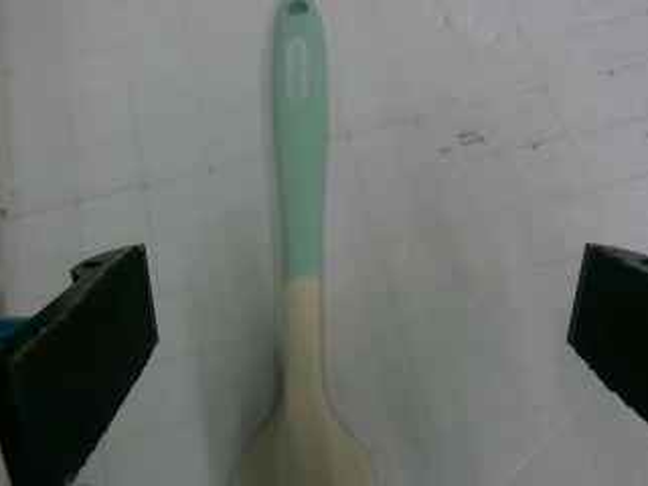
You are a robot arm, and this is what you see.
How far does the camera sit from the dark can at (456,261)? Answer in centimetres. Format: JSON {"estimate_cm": null}
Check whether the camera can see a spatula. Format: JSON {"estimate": true}
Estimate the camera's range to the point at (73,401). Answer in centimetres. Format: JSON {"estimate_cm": 6.5}
